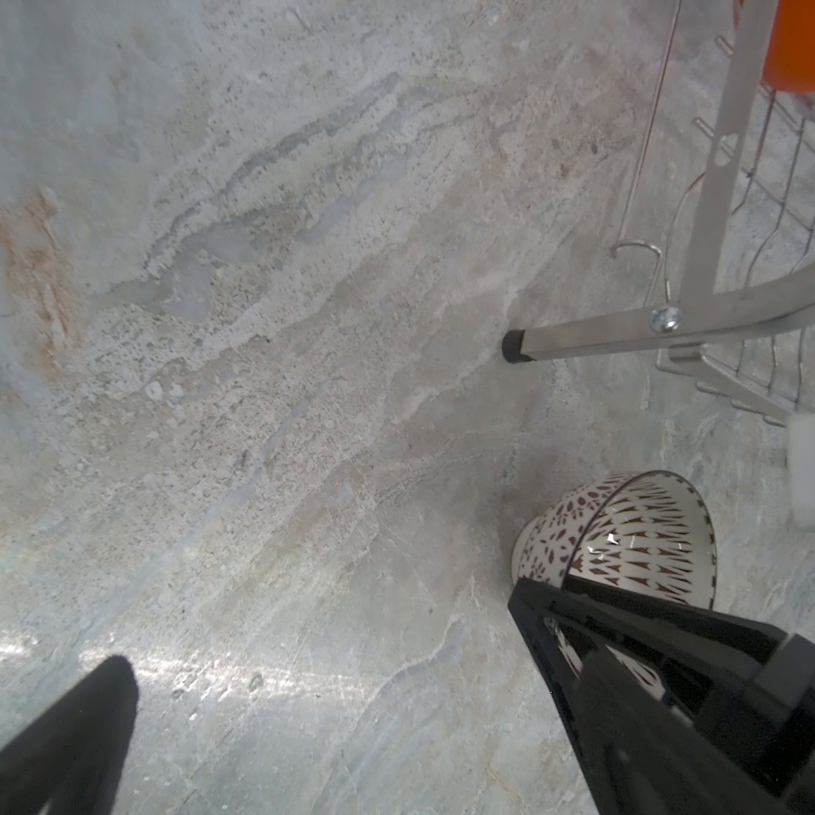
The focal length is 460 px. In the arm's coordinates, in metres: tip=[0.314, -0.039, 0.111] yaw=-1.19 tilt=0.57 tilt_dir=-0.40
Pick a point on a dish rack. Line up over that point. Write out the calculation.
Dish rack: pixel (799, 301)
Going straight down, the gripper lands at: (249, 534)
Error right in the picture ≈ 0.131 m
Error up in the picture ≈ 0.079 m
Picture right, in the arm's axes = (cos(yaw), sin(yaw)) = (cos(-1.19), sin(-1.19)) = (0.372, -0.928)
Picture up, in the arm's axes = (-sin(yaw), cos(yaw)) = (0.928, 0.372)
Move = error right * picture right + error up * picture up = 0.131 * (0.372, -0.928) + 0.079 * (0.928, 0.372) = (0.122, -0.092) m
New position = tip + move = (0.314, -0.039) + (0.122, -0.092) = (0.436, -0.131) m
Length of the move = sqrt(0.122^2 + (-0.092)^2) = 0.153 m
Lined up already (within 0.02 m)? 0.153 >= 0.02, so no
